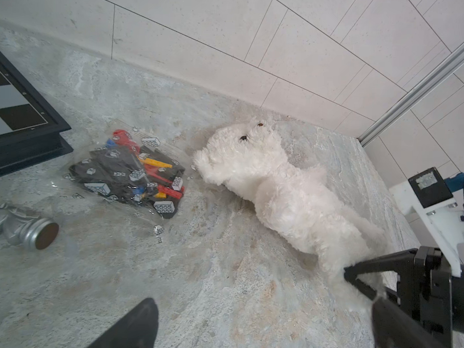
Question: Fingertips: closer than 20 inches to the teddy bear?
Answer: yes

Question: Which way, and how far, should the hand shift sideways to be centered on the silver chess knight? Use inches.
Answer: Estimate: 8.4 inches left.

